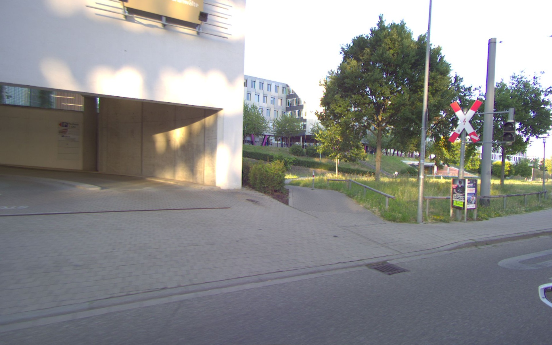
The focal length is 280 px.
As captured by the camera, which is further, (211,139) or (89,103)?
(89,103)

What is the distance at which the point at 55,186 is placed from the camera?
10534mm

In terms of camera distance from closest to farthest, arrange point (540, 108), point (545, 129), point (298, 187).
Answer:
point (298, 187) → point (540, 108) → point (545, 129)

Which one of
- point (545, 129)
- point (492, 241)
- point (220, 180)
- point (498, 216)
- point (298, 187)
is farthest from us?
point (545, 129)

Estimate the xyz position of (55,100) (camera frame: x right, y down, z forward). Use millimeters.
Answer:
(-48224, -15461, 61446)

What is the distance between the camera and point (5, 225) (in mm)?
5635

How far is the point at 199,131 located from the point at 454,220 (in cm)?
1104

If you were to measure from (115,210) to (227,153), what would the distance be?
5969 mm

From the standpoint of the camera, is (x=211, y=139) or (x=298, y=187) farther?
(x=298, y=187)

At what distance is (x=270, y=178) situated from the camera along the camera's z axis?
12.4 metres

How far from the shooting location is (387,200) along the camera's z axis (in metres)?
10.6

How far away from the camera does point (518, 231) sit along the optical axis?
7166 mm

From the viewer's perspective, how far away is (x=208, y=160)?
13.3 metres

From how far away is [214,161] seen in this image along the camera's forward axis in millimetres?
12966

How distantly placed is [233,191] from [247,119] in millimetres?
59047

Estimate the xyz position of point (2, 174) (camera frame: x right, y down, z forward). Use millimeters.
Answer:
(-11886, -10, 12218)

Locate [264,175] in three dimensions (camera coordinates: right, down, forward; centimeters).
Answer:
(-58, 5, 1242)

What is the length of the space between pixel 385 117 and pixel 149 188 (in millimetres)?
15452

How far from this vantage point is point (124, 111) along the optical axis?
1639 centimetres

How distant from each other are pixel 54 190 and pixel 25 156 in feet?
34.6

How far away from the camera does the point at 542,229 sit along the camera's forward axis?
7.80 meters

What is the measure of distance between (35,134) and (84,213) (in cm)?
1462

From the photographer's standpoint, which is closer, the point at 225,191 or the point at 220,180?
the point at 225,191
